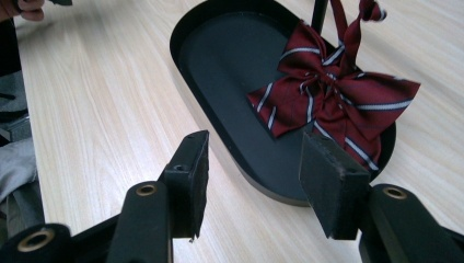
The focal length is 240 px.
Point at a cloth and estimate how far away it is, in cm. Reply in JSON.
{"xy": [354, 101], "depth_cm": 20.7}
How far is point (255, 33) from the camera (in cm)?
32.1
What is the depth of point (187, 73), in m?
0.305
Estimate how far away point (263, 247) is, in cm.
20.3
